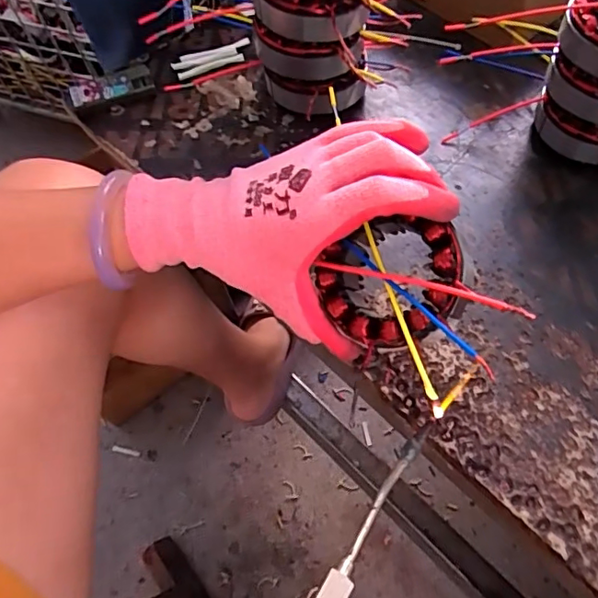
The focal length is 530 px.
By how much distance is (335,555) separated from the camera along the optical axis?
0.803 meters

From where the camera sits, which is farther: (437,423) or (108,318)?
(108,318)

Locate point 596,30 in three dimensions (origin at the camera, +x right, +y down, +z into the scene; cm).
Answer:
(19.8, -17.8, 31.0)

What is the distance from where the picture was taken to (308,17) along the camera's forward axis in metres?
0.347

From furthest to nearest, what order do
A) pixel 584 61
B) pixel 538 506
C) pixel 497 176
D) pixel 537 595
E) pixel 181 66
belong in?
pixel 537 595 → pixel 181 66 → pixel 497 176 → pixel 584 61 → pixel 538 506

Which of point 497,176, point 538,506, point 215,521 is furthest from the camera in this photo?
point 215,521

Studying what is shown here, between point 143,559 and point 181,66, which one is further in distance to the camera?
point 143,559

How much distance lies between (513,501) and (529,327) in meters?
0.109

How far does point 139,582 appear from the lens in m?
0.821

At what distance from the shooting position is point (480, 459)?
12.13 inches

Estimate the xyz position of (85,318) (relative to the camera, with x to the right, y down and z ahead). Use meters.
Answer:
(-0.142, 0.011, 0.388)

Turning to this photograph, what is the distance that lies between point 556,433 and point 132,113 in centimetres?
40.8

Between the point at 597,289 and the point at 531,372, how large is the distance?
0.084m

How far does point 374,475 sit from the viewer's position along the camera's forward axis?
700 millimetres

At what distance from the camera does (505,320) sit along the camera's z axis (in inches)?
13.63

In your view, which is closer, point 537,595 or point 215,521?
point 537,595

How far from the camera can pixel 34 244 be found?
30.6 cm

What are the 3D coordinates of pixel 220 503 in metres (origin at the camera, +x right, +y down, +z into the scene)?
(-0.109, 0.299, 0.858)

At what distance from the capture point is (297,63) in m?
0.386

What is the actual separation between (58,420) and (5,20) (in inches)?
35.11

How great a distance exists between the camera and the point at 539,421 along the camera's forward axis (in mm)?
315

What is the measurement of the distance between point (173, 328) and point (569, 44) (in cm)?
40.1

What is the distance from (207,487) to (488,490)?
25.21 inches
